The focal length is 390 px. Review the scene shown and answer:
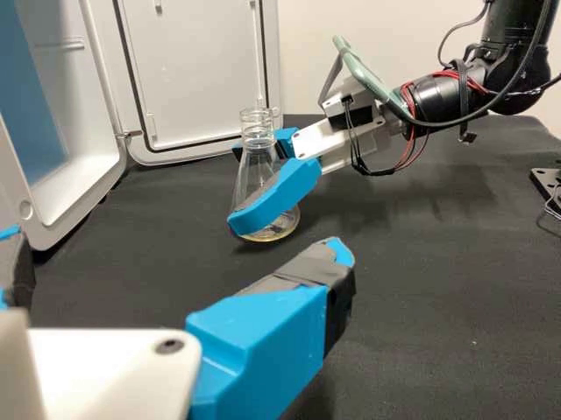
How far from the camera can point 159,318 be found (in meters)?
0.330

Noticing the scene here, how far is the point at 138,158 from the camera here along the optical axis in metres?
0.613

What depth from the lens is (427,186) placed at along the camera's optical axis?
0.528 meters

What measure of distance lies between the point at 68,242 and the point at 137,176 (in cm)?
18.9

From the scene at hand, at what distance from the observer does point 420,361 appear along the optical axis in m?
0.279

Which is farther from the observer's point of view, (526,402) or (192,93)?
(192,93)

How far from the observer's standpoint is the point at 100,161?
1.906 ft

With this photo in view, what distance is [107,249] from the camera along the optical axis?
1.407 feet

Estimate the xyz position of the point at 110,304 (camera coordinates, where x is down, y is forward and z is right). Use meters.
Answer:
(0.083, 0.349, -0.148)

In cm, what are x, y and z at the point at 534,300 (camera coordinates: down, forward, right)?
(7.4, 32.9, 21.1)

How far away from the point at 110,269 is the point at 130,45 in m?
0.330

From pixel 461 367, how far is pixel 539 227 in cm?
23.7

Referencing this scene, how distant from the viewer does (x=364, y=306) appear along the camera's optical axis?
0.329 m

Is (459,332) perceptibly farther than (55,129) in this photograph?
No

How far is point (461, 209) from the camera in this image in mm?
469

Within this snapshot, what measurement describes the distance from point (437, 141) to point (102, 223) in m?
0.550

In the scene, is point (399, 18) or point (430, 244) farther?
point (399, 18)

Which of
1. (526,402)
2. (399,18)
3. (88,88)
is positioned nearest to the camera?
(526,402)

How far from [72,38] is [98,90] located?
0.225 ft

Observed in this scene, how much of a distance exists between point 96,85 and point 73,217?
201 millimetres

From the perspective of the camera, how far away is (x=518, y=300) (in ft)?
1.078

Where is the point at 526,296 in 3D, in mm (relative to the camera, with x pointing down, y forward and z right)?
(71, 334, 208)

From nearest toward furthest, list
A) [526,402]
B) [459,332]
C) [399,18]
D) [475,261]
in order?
[526,402]
[459,332]
[475,261]
[399,18]
